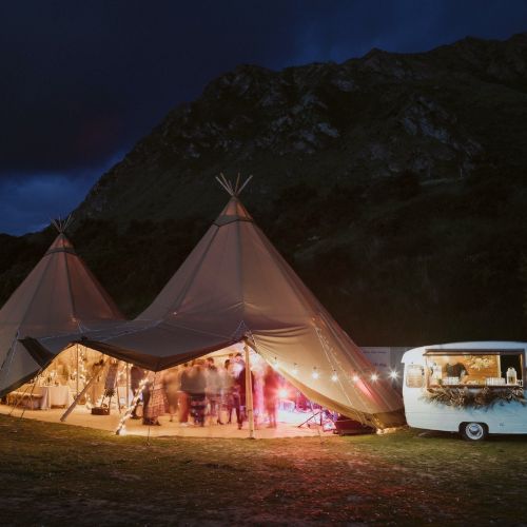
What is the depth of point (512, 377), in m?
10.64
